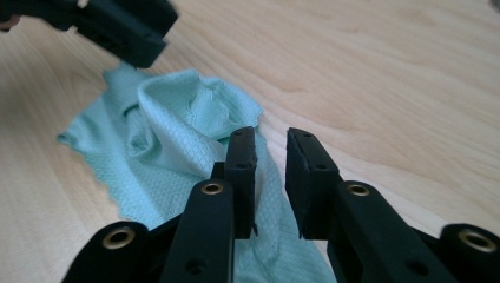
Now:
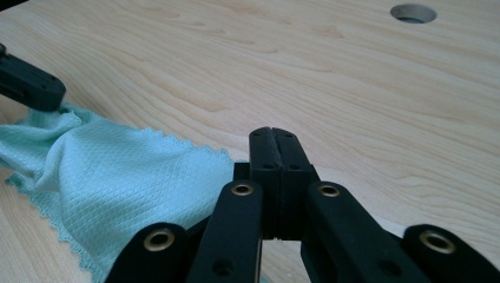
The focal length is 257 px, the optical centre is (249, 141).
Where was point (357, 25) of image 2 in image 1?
[451, 13]
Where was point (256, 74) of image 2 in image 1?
[335, 55]
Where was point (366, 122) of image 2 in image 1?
[467, 129]
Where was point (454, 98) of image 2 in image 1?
out of view
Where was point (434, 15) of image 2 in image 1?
out of view
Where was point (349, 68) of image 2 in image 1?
[444, 64]
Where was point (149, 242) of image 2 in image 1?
on the gripper
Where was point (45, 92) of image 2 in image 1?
moved
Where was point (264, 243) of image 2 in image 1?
hidden
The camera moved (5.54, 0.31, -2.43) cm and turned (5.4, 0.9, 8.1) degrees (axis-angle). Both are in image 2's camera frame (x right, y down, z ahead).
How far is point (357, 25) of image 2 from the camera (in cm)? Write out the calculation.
In image 1: (451, 13)
Lens distortion: small
Corrected for the turn = (451, 13) rotated by (-5.4, -0.9, -8.1) degrees = (419, 18)
Parallax in x = 419 − 357 = 62 px
Pixels from centre = 419 − 249 = 170 px
Depth = (focal length × move right − pixels from centre × move ahead) ÷ parallax = (257 × 5.54 − 170 × (-2.43)) ÷ 62 = (1423.78 − (-413.1)) ÷ 62 = 1836.88 ÷ 62 = 29.6 cm
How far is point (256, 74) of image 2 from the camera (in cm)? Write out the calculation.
In image 1: (335, 55)
Lens distortion: small
Corrected for the turn = (335, 55) rotated by (-5.4, -0.9, -8.1) degrees = (317, 71)
Parallax in x = 317 − 256 = 61 px
Pixels from centre = 317 − 249 = 68 px
Depth = (focal length × move right − pixels from centre × move ahead) ÷ parallax = (257 × 5.54 − 68 × (-2.43)) ÷ 61 = (1423.78 − (-165.24)) ÷ 61 = 1589.02 ÷ 61 = 26.0 cm
